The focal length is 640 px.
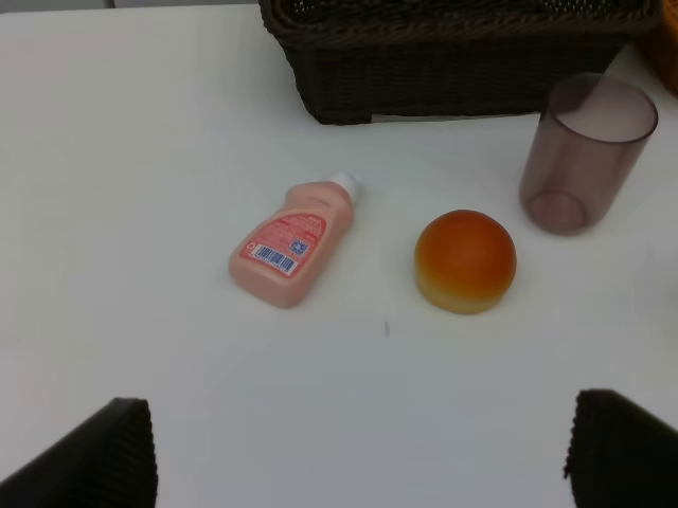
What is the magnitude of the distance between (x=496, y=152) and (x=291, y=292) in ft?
0.76

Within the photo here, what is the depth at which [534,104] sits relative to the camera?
0.56 m

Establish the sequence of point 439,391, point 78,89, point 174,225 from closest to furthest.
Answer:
point 439,391 < point 174,225 < point 78,89

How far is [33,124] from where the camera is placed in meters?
0.56

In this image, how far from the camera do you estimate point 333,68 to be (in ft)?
1.65

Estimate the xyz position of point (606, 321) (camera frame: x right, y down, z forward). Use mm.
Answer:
(181, 48, 437)

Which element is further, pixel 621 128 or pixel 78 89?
pixel 78 89

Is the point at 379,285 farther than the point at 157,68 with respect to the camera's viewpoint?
No

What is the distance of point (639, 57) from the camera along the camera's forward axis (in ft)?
2.10

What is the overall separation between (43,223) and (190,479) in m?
0.23

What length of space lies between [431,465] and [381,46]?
299 millimetres

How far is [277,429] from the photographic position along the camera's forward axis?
1.254ft

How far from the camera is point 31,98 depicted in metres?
0.58

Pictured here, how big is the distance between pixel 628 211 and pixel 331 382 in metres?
0.28

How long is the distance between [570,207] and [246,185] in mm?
244

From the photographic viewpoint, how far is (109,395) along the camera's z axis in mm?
395

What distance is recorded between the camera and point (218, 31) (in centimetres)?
65.5

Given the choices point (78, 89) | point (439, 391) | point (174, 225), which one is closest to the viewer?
point (439, 391)

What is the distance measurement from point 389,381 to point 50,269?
249mm

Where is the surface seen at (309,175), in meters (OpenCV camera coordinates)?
(-0.023, -0.061, 0.523)

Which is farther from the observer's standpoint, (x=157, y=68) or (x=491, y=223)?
(x=157, y=68)

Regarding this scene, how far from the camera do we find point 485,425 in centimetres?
38.6

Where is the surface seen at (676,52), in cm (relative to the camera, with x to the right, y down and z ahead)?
(29.8, -17.5, 57.3)
